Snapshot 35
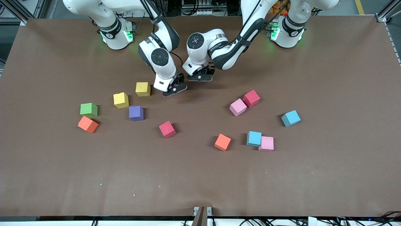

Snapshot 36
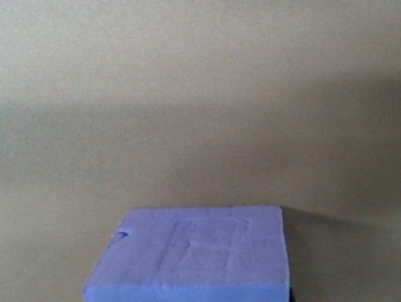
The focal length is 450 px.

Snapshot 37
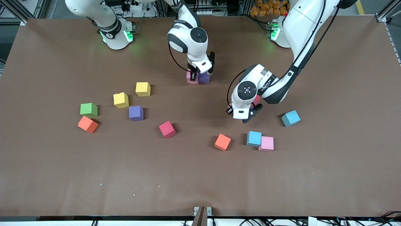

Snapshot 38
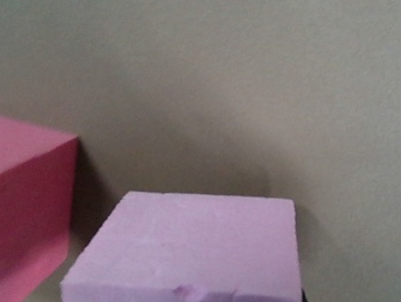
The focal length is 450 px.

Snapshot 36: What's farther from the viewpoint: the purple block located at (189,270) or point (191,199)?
point (191,199)
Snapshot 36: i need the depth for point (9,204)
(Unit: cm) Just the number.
18.1
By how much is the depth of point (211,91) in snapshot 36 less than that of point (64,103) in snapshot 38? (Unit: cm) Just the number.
2.8
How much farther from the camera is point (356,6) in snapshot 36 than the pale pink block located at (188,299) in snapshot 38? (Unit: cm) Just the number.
3.3
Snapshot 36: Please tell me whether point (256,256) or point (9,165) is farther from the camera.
point (9,165)
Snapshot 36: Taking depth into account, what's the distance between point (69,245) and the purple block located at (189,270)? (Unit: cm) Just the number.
7.5
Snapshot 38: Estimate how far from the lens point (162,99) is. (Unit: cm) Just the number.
17.6
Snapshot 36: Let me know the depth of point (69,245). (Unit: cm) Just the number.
18.3
